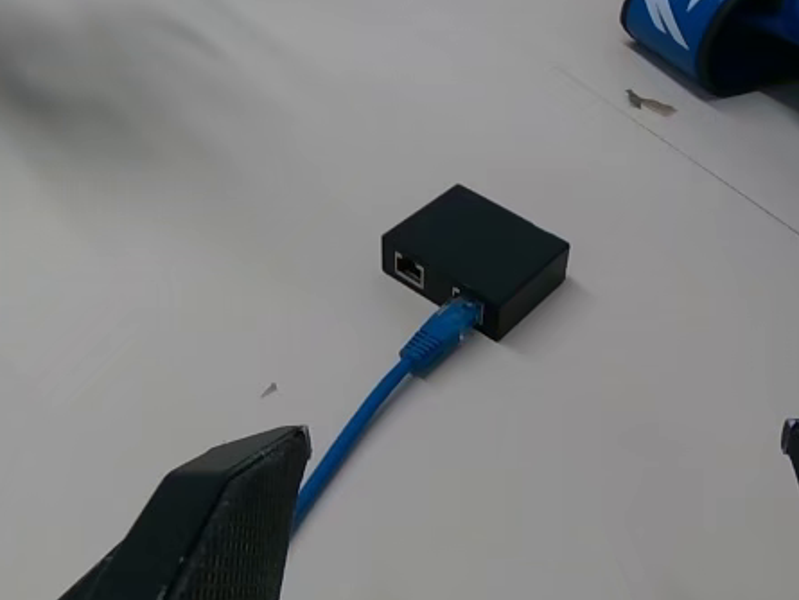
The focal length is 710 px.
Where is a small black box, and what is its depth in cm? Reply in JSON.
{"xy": [460, 247], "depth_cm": 25.5}
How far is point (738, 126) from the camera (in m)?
0.37
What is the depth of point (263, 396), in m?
0.23
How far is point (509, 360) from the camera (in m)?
0.25
